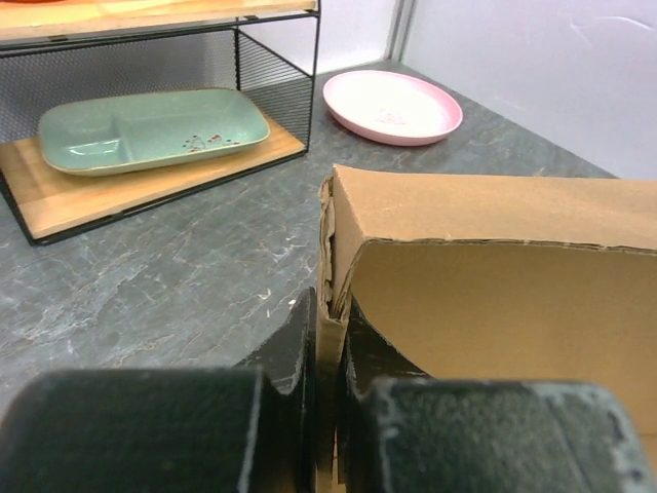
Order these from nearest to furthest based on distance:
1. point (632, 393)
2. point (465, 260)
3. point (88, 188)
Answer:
point (465, 260), point (632, 393), point (88, 188)

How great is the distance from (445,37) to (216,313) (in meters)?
0.647

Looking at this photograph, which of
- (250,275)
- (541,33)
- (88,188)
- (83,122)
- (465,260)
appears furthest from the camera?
(541,33)

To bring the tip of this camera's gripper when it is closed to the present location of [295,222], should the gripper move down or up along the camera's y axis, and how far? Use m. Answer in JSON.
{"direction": "up", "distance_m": 0.044}

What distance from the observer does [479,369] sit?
0.598 ft

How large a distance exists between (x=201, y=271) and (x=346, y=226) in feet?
0.902

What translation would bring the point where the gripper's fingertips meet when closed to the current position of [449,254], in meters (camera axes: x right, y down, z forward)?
(0.048, -0.016, 0.014)

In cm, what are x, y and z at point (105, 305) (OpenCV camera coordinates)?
(-17.7, 4.4, 30.9)

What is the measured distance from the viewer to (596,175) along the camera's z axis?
555 mm

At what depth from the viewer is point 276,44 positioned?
0.620 meters

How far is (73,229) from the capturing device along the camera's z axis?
0.352m

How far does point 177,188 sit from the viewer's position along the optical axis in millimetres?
399

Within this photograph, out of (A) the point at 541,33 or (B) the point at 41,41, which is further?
(A) the point at 541,33

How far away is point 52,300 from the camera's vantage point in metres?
0.306

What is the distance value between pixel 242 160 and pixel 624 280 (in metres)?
0.366

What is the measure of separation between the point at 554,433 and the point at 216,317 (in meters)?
0.306

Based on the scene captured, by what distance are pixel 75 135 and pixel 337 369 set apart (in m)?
0.440

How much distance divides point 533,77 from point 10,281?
0.709 metres

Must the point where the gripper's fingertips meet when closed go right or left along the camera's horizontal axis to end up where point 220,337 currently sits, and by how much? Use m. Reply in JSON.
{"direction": "left", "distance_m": 0.084}

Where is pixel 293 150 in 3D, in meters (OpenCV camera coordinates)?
(-0.049, -0.114, 0.472)

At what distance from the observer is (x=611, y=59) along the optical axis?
21.31 inches

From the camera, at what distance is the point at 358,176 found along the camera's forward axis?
0.126 m

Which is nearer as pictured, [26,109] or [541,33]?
[26,109]

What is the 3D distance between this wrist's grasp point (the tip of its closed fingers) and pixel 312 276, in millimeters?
208

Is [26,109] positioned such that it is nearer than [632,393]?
No

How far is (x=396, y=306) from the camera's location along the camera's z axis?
6.63 inches

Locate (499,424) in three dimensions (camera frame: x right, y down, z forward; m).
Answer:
(0.013, 0.014, 0.032)
